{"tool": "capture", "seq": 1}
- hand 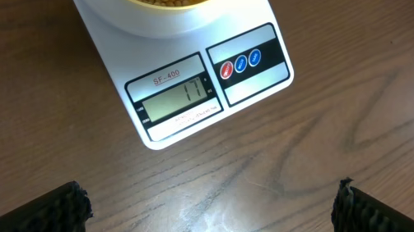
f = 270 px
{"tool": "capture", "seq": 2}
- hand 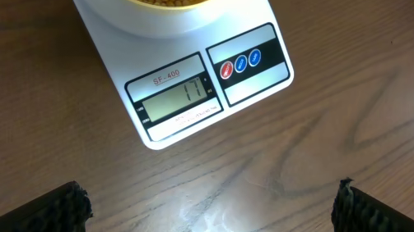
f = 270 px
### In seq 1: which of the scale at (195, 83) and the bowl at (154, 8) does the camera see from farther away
scale

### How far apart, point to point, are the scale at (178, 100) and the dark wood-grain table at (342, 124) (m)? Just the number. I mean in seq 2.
0.178

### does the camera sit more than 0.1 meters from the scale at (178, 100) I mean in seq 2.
yes

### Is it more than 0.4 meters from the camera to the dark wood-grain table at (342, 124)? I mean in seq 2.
no

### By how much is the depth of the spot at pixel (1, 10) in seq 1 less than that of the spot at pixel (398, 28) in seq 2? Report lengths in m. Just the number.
0.084

